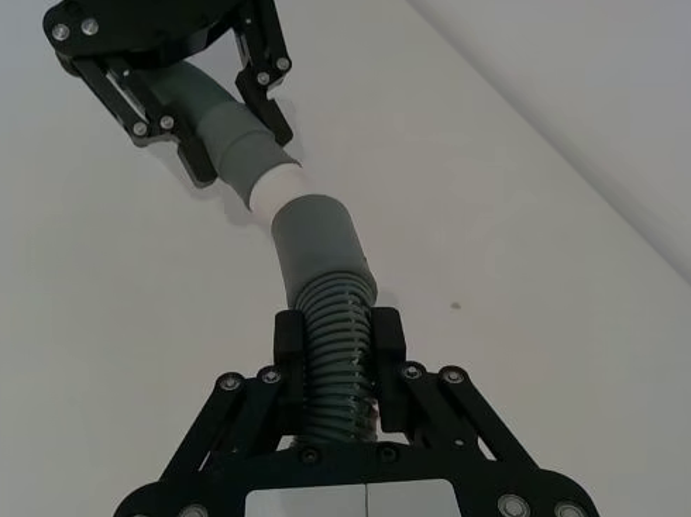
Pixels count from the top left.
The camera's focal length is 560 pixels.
the spot at pixel column 106, row 188 ↔ the spot at pixel column 30, row 316 distance (centimeters) ... 8.1
proximity winner the spot at pixel column 106, row 188 vs the spot at pixel column 470, row 503 ... spot at pixel column 470, row 503
estimated 3D distance, the spot at pixel column 460, row 351 to the spot at pixel column 470, row 503 (centimeters) ... 18.3
more distant of the spot at pixel column 353, row 71 / the spot at pixel column 4, row 375 ... spot at pixel column 353, row 71
camera range to the spot at pixel column 202, row 374 (centimeters) ... 25.9
camera range to the spot at pixel column 460, row 351 (centimeters) ... 28.8
lens-to-spot at pixel column 30, row 316 distance (centimeters) ... 25.6
range the spot at pixel column 4, row 375 to the spot at pixel column 202, row 374 (centimeters) ... 8.8
